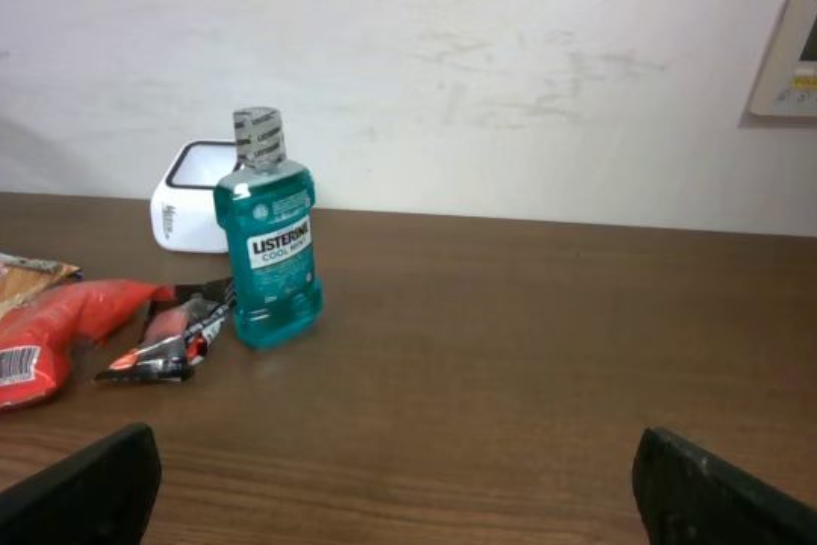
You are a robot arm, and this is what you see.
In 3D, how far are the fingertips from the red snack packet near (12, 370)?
30.2 cm
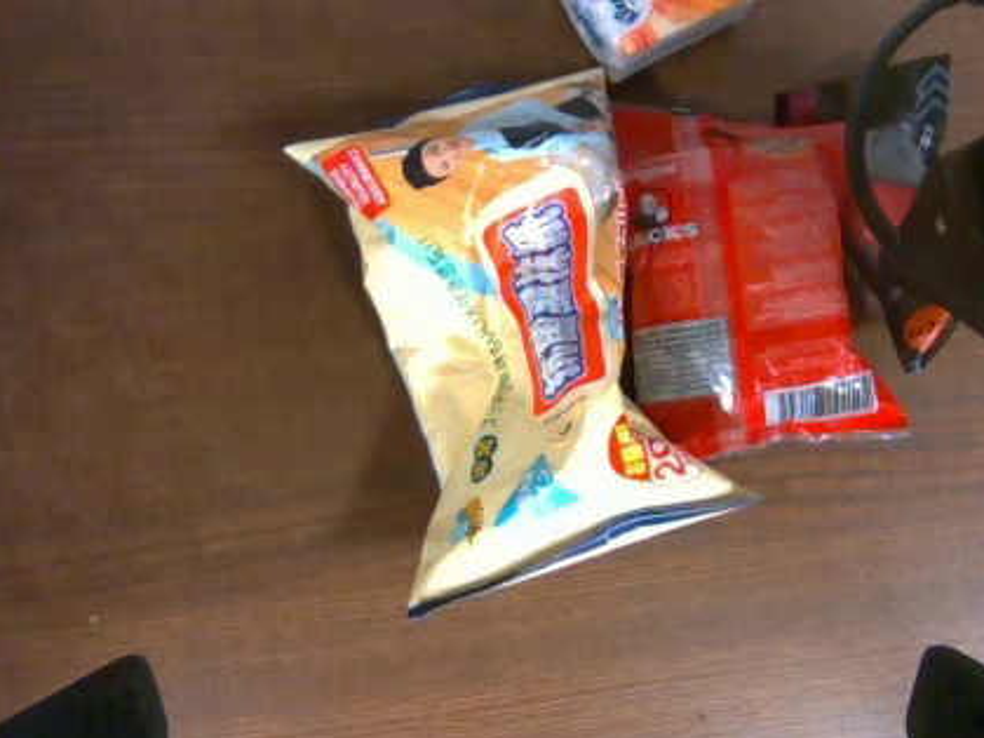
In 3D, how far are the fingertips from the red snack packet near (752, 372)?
22.8 cm
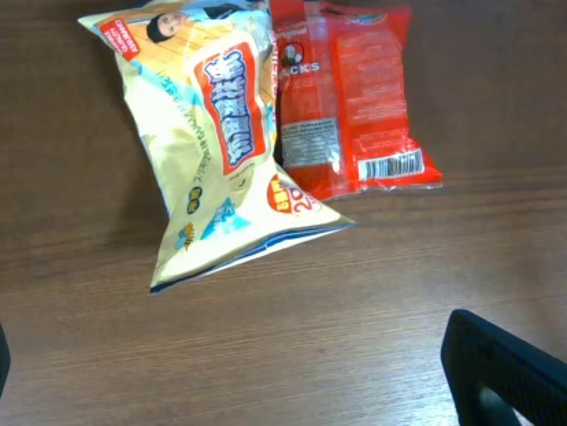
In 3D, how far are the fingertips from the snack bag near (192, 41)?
22.7 cm
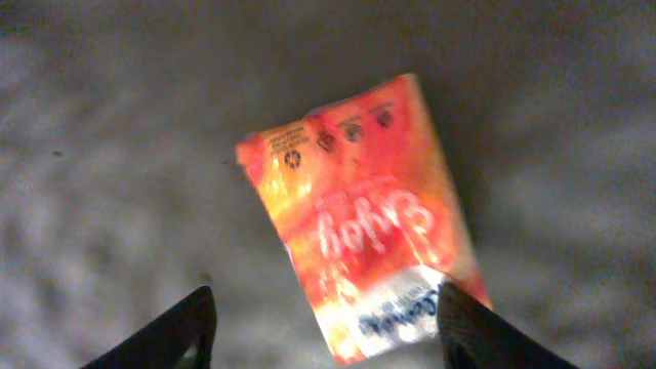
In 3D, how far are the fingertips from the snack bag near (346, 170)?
4.0 cm
